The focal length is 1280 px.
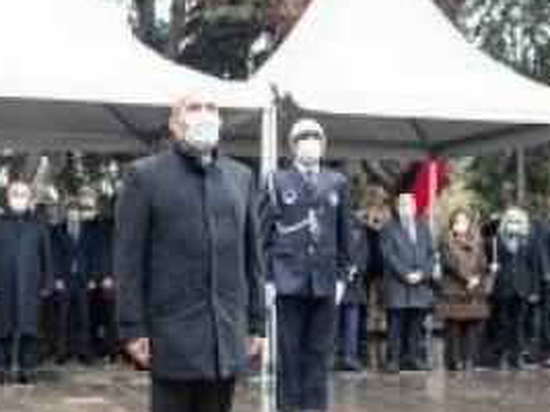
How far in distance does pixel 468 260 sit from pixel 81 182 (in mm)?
10321

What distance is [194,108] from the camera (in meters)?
4.71

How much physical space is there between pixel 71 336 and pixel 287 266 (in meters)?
6.01

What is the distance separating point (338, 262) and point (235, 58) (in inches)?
539

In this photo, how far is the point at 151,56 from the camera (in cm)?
1058

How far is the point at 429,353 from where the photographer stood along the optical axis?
13.9 m

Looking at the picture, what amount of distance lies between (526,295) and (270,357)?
3547 millimetres

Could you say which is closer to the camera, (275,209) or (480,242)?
(275,209)

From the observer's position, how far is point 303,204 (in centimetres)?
733

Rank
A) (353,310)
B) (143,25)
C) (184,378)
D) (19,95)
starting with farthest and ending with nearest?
(143,25)
(353,310)
(19,95)
(184,378)

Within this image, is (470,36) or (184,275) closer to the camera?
(184,275)

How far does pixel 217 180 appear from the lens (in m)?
4.83

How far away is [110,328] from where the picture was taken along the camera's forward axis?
12.9 meters

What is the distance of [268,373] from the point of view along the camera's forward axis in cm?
1063

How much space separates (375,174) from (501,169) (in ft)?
36.0

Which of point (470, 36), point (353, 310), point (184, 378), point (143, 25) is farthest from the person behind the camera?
point (470, 36)

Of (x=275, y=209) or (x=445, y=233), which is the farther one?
(x=445, y=233)

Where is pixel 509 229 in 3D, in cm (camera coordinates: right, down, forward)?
(230, 24, 1267)

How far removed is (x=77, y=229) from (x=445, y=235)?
3.58 m

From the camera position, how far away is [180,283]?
470 centimetres

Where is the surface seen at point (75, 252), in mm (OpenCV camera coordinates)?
(-1946, 451, 12349)

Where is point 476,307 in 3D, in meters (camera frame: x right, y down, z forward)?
(1.94, 0.98, 12.36)

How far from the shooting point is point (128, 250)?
15.3 feet
